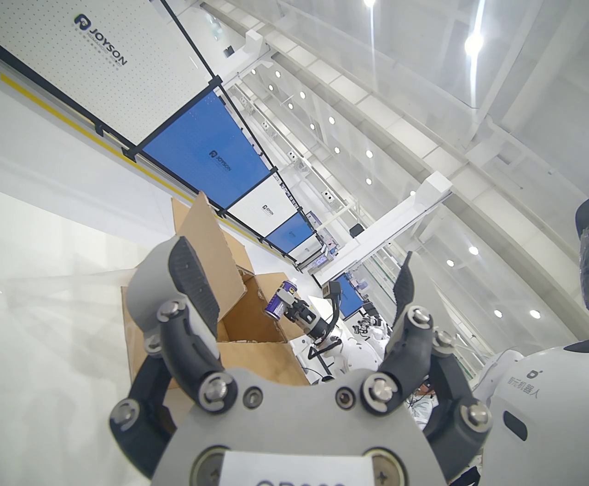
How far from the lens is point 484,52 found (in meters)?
5.276

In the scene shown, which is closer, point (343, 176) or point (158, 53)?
point (158, 53)

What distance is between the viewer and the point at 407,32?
21.192 feet

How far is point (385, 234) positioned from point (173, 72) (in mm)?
7454

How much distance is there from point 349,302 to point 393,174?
212.83 inches

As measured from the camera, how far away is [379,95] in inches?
334.97

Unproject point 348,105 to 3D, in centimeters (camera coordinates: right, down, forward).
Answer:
(206.5, -582.5, 914.2)

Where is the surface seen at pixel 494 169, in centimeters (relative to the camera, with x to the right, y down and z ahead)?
(627.8, -236.7, 671.3)

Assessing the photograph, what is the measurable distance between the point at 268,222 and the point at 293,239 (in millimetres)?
1304

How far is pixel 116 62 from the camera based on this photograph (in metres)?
1.565

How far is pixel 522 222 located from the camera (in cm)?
626.0

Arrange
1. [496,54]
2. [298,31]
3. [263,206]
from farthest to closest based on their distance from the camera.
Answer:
[298,31] > [496,54] > [263,206]

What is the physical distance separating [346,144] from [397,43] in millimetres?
3762

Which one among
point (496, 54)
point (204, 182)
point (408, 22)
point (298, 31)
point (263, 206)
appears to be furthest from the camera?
point (298, 31)

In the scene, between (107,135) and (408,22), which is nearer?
(107,135)

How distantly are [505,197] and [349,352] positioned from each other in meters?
9.019

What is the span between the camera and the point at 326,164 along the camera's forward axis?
10314mm

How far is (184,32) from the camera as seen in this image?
165.6 cm

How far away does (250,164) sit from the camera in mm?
3101

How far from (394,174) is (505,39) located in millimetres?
4932

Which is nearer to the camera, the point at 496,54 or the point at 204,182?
the point at 204,182

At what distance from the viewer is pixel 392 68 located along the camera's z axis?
7.615 metres

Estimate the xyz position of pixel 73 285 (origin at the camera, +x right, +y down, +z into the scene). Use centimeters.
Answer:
(-40.1, 7.5, 36.5)
